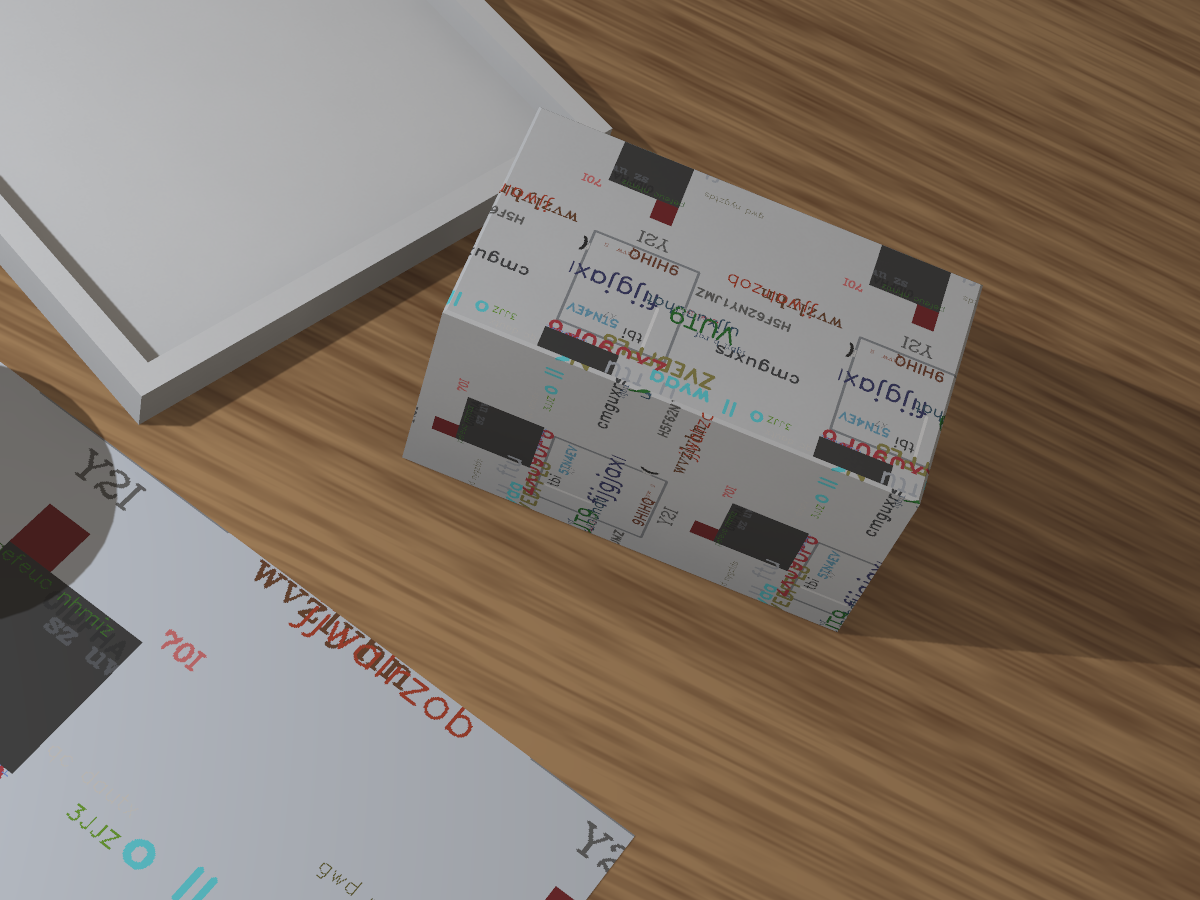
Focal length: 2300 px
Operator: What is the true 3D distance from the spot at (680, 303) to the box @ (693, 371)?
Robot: 2.1 centimeters.
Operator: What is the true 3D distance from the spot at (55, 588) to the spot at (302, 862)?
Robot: 9.5 centimeters.
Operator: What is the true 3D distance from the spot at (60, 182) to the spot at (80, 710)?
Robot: 16.1 centimeters.
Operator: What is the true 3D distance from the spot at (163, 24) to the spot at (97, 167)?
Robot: 5.8 centimeters.
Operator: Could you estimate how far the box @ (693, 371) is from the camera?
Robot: 56.9 centimeters.
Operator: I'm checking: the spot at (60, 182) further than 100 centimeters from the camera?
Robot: No.
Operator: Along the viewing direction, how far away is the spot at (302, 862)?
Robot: 55.1 centimeters.
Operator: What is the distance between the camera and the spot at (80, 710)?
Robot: 55.9 centimeters.
